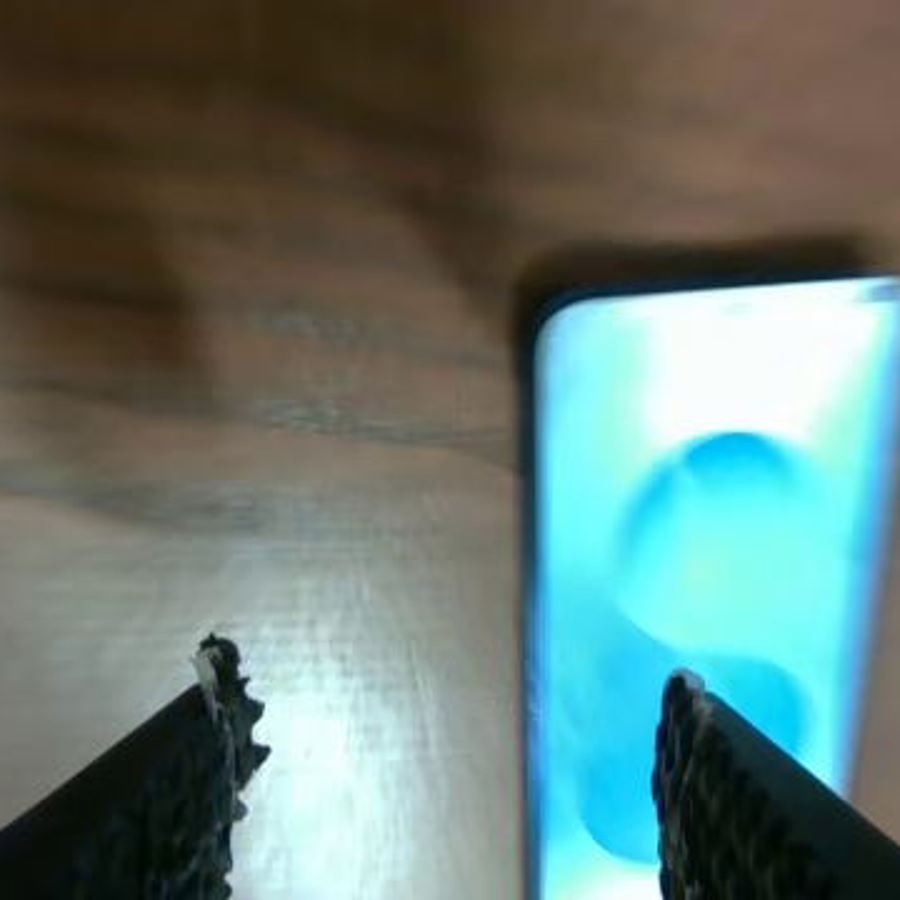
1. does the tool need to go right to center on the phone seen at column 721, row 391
Yes.
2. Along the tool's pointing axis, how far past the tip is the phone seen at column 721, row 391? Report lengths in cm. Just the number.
6.5
